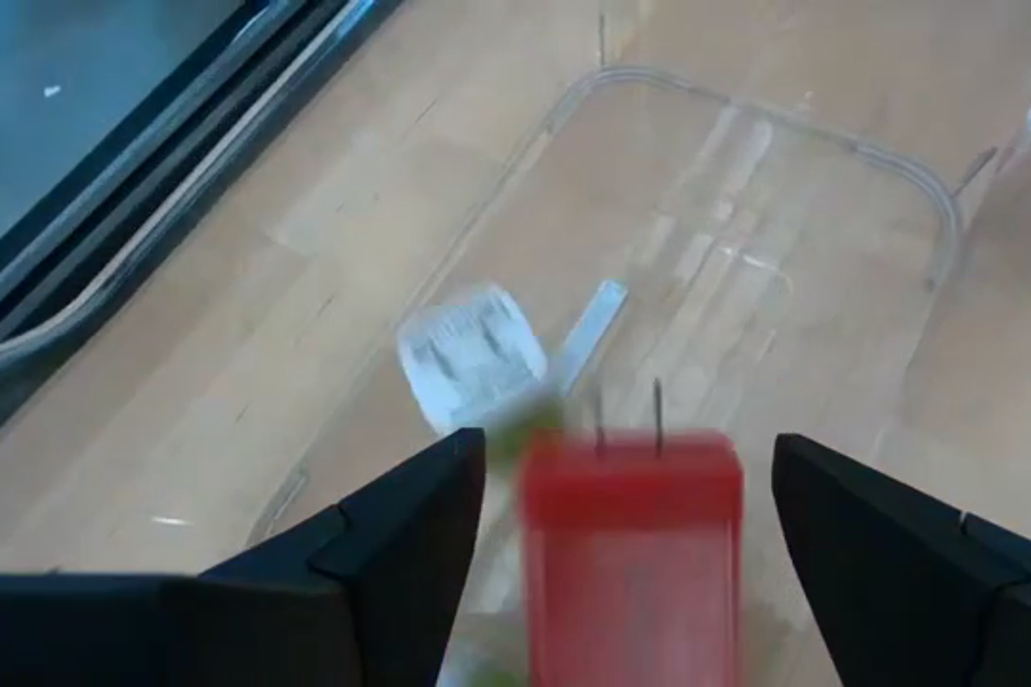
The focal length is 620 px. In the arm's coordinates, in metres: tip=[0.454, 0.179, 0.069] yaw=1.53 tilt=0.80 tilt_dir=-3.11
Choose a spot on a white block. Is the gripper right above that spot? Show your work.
White block: at (472, 353)
Where the gripper would land: (625, 483)
Offset right in the picture: about -0.038 m
Offset up in the picture: about 0.037 m
Picture right, in the arm's axes = (cos(yaw), sin(yaw)) = (cos(1.53), sin(1.53)) = (0.041, 0.999)
Picture up, in the arm's axes = (-sin(yaw), cos(yaw)) = (-0.999, 0.041)
Move = offset right * picture right + offset up * picture up = -0.038 * (0.041, 0.999) + 0.037 * (-0.999, 0.041) = (-0.039, -0.036) m
New position = tip + move = (0.454, 0.179) + (-0.039, -0.036) = (0.415, 0.143) m
Length of the move = sqrt((-0.039)^2 + (-0.036)^2) = 0.053 m
Lined up (within 0.02 m)? 0.053 >= 0.02, so no
